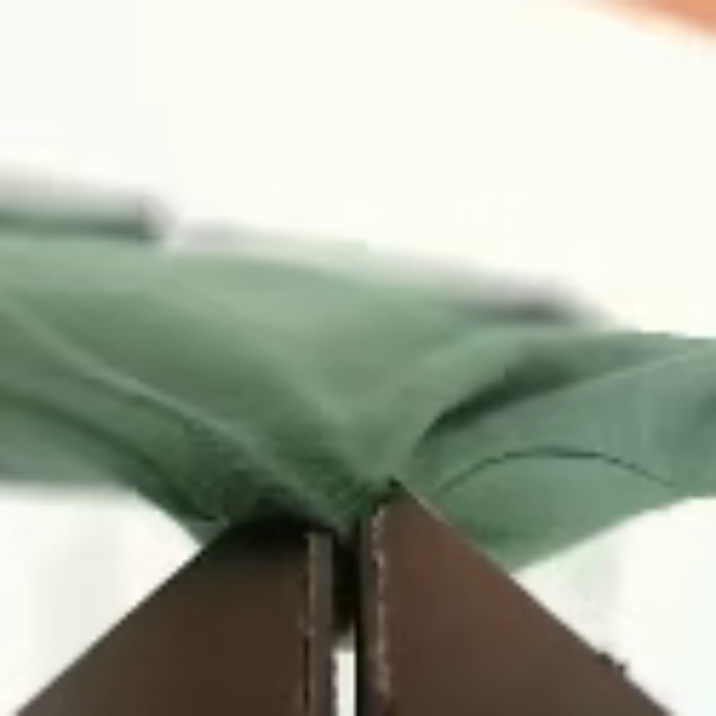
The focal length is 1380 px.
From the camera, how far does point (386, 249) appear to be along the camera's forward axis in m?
0.684

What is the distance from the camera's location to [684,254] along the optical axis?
2.763ft

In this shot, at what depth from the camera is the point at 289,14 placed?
0.663 m

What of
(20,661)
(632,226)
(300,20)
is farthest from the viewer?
(632,226)

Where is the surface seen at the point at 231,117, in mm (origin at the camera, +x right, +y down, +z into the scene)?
(-58, -111, 629)

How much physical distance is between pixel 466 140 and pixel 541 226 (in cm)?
6.6

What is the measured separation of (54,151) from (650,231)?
0.396m

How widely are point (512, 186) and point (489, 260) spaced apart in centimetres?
4.8

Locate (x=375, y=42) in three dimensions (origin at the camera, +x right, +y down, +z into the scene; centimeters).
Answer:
(0.9, -16.1, 69.6)

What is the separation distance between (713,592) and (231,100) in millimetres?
410

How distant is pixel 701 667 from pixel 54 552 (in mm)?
411

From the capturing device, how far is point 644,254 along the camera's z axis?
81.6 centimetres

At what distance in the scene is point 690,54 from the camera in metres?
0.896

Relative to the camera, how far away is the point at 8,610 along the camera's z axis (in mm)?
530

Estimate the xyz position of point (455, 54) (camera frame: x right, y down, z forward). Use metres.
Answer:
(0.052, -0.164, 0.736)

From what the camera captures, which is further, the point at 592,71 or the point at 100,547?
the point at 592,71

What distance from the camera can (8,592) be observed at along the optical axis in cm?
53.1

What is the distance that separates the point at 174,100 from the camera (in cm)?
60.9

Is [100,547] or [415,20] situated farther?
[415,20]

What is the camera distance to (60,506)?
1.803 feet

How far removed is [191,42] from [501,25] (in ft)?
0.738

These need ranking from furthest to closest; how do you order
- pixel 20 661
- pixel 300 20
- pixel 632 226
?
pixel 632 226 > pixel 300 20 > pixel 20 661
